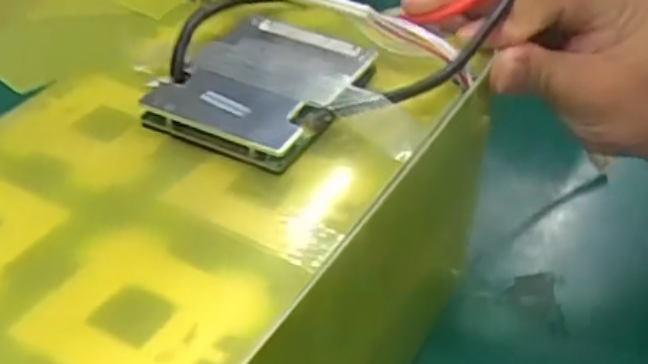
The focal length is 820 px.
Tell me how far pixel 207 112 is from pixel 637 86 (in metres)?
0.201

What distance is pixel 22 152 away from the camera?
290 mm

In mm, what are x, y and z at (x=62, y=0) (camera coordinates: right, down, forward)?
(-214, -148, 681)

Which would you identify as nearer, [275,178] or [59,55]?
[275,178]

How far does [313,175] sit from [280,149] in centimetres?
1.5

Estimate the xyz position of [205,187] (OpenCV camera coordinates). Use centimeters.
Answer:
(-4.1, 0.2, 28.5)

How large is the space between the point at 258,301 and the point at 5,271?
0.253 feet

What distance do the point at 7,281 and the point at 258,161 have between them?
9.3 cm

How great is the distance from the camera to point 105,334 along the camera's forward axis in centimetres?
22.9

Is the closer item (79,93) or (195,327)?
(195,327)

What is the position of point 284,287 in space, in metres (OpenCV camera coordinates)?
(-0.012, 0.032, 0.248)

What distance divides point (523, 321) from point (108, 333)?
27.0cm

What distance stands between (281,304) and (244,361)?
0.025 metres

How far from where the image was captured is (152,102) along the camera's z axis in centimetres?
30.3

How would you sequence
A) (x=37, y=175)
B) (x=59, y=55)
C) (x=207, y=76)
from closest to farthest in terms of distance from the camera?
(x=37, y=175), (x=207, y=76), (x=59, y=55)

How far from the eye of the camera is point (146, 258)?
253 millimetres

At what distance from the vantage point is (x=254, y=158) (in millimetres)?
290

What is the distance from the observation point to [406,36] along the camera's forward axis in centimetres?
34.4

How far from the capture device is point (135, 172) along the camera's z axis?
28.6 cm

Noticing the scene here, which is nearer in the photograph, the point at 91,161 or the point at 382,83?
the point at 91,161

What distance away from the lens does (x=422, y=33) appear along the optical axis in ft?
1.135

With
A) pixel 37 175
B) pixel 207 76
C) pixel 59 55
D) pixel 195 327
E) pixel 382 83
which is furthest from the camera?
pixel 59 55

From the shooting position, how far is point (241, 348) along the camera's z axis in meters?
0.227
